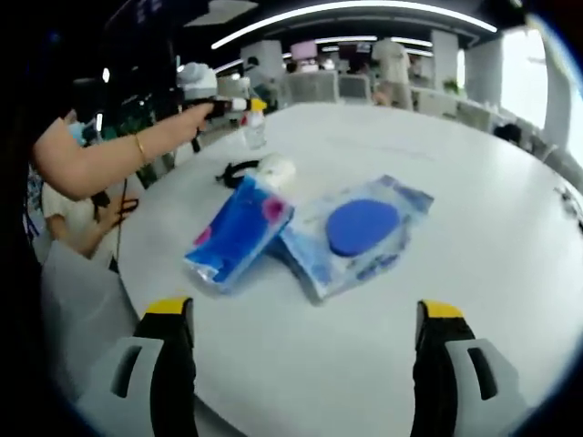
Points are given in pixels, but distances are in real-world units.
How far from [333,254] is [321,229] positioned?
0.04 meters

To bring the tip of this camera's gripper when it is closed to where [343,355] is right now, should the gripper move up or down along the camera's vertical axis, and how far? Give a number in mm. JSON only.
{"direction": "down", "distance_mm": 68}

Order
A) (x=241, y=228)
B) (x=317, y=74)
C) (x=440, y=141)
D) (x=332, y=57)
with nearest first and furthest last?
(x=241, y=228) < (x=440, y=141) < (x=317, y=74) < (x=332, y=57)

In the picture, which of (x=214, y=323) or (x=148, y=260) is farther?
(x=148, y=260)

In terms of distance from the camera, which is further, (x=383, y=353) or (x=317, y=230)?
(x=317, y=230)

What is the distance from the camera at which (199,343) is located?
153 millimetres

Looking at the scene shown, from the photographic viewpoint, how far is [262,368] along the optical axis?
5.30 inches

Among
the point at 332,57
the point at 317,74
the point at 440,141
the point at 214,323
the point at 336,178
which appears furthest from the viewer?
the point at 332,57

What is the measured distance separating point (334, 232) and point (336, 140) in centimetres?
34.4

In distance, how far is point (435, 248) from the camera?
202 mm

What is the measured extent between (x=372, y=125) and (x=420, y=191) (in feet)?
1.41

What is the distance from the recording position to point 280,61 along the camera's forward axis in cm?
393.8

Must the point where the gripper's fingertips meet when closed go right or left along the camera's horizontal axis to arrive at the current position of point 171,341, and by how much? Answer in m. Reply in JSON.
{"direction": "left", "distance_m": 0.067}

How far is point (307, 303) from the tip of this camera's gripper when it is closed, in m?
0.06

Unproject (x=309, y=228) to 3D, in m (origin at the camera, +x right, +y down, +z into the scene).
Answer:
(0.011, 0.015, 0.252)

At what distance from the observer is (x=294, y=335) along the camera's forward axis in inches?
6.23

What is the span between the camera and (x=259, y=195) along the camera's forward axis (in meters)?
0.23

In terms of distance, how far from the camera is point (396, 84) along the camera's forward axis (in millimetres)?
1781

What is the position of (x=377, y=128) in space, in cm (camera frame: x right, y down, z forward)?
(24.7, -28.4, 53.9)

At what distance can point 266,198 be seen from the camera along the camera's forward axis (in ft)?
0.75

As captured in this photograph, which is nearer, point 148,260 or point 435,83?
point 148,260

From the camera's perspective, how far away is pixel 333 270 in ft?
0.66

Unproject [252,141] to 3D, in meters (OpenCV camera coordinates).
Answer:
(-0.111, -0.177, 0.418)

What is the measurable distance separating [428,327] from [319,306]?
4.96 inches

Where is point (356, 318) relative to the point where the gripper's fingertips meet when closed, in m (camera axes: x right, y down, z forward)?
(0.043, 0.042, 0.035)

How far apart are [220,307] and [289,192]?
0.702 feet

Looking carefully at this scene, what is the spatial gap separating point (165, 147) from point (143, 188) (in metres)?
1.39
